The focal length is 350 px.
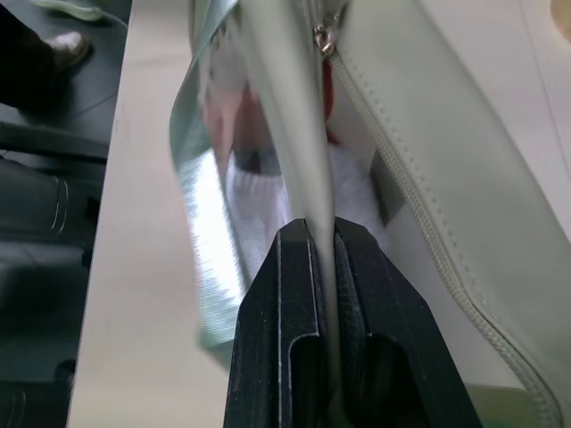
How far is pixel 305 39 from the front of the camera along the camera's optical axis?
0.310 ft

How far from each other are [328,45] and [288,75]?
2.0cm

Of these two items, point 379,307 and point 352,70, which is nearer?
point 379,307

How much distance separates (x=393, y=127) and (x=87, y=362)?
216 millimetres

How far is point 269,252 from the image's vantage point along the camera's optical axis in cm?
7.4

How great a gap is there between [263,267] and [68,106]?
3.866 feet

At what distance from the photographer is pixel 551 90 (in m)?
0.33

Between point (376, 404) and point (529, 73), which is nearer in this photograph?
point (376, 404)

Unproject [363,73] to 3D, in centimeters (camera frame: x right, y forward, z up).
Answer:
(2.3, 9.9, 3.9)

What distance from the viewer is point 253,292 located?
6.6cm

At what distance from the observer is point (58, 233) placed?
45.6 centimetres

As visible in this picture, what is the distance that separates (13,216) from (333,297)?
0.47 meters

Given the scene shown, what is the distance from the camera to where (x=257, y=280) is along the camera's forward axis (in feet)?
0.22

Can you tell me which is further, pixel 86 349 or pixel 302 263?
pixel 86 349

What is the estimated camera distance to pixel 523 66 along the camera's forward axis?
339 millimetres

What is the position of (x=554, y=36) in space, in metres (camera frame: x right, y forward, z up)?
(0.282, 0.361, 0.182)

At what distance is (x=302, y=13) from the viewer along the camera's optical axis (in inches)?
3.77

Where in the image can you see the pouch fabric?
[428,177]
